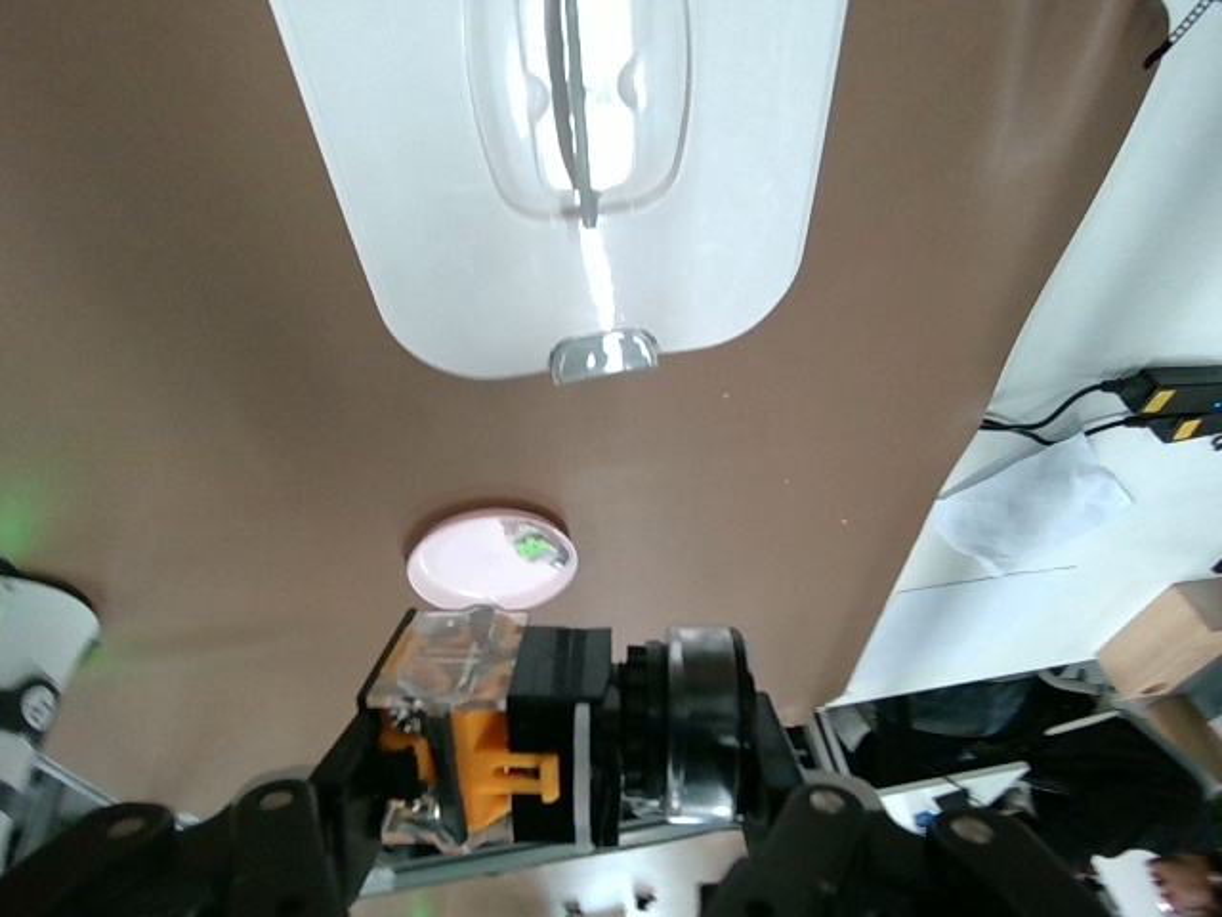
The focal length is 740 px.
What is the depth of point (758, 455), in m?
0.76
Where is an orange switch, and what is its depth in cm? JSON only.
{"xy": [478, 757], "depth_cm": 11.8}
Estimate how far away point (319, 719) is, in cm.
102.3
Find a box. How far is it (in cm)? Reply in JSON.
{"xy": [440, 211], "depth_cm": 35.4}
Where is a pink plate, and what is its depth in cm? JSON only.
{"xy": [468, 564], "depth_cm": 80.9}
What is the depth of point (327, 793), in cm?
11.8
